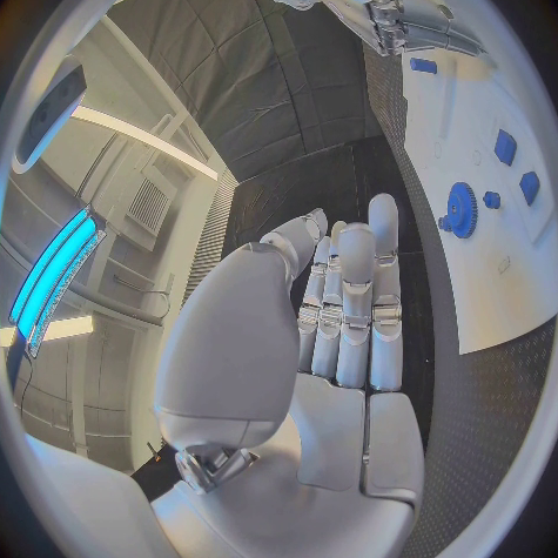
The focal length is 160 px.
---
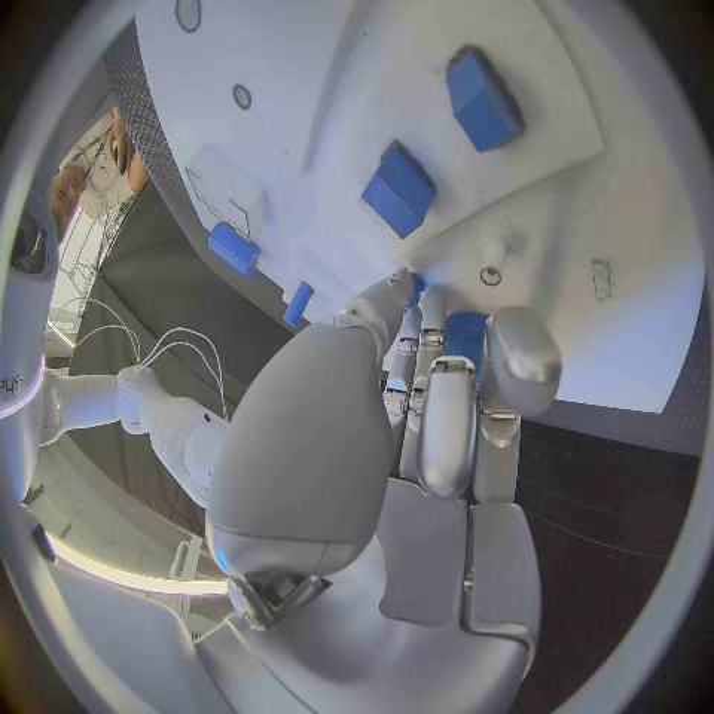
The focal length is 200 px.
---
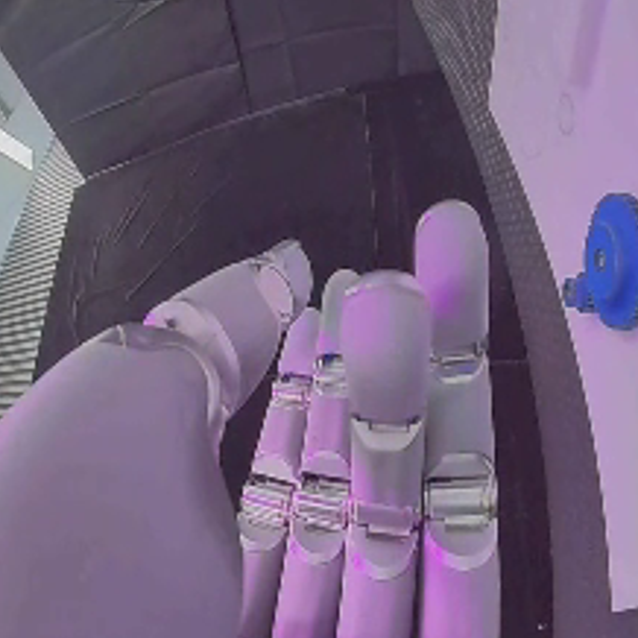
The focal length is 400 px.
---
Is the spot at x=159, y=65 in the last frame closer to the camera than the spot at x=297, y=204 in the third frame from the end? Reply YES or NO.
NO
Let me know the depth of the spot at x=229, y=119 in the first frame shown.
about 101.1 centimeters
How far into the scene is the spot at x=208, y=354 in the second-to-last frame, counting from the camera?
about 100.5 centimeters
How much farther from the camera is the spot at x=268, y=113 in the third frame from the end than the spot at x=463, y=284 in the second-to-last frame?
86.1 centimeters
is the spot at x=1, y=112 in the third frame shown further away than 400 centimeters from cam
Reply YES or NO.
NO
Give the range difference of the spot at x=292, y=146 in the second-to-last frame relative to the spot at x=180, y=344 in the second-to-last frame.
about -81.7 centimeters
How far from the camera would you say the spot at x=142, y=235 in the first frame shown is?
about 147.9 centimeters
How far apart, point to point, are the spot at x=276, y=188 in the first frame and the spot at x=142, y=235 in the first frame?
about 166.8 centimeters
